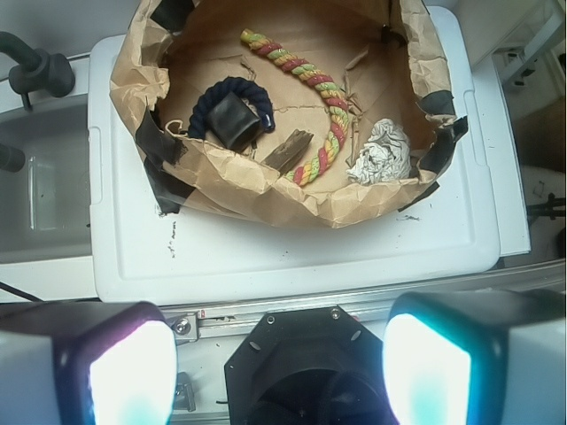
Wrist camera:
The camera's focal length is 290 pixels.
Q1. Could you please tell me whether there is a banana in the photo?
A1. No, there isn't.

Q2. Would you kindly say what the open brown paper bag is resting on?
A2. A white plastic lid or board

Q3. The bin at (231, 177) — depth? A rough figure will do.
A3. 7 inches

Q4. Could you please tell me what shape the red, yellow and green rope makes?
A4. A curved arc

